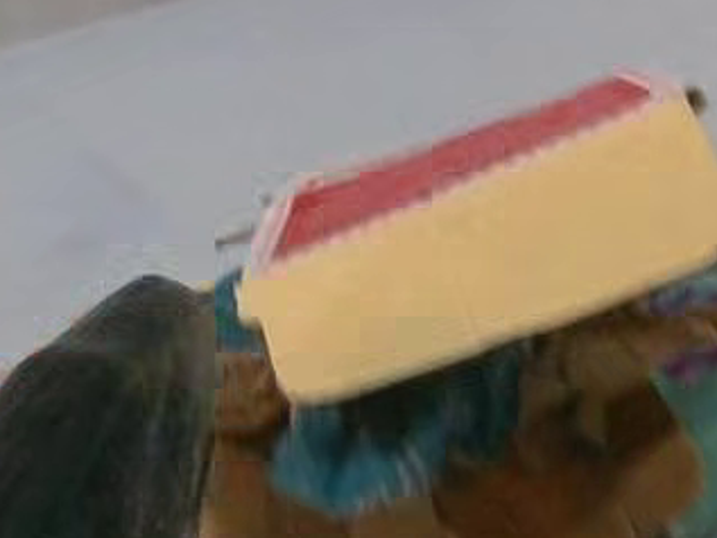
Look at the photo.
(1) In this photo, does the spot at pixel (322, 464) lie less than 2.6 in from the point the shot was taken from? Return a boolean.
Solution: false
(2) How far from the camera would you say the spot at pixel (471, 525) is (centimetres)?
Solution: approx. 16.8 cm
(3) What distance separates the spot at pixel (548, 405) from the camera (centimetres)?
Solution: approx. 16.6 cm
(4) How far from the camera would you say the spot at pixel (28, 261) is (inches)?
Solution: approx. 14.0 in
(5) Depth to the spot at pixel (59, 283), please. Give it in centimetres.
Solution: approx. 33.1 cm
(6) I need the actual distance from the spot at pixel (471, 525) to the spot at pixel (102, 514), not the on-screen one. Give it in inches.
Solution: approx. 4.4 in
